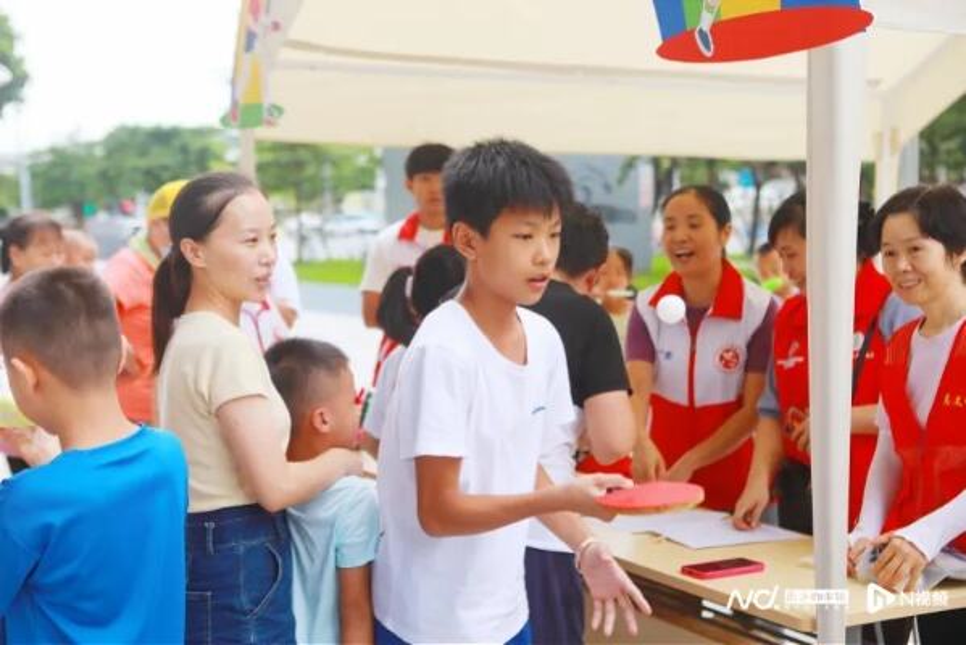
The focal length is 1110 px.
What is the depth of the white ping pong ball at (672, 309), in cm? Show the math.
Endpoints: (655, 309), (686, 309)
Actual size ≈ 8.0 cm
Apparent size = 686 - 655 = 31 px
Depth = focal length * actual size / apparent size = 1110 * 8.0 / 31 = 286.5 cm
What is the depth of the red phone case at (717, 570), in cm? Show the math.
Endpoints: (682, 574), (763, 563)
Actual size ≈ 16.7 cm
Apparent size = sqrt((763 - 682)^2 + (574 - 563)^2) = 82 px
Depth = focal length * actual size / apparent size = 1110 * 16.7 / 82 = 226.1 cm
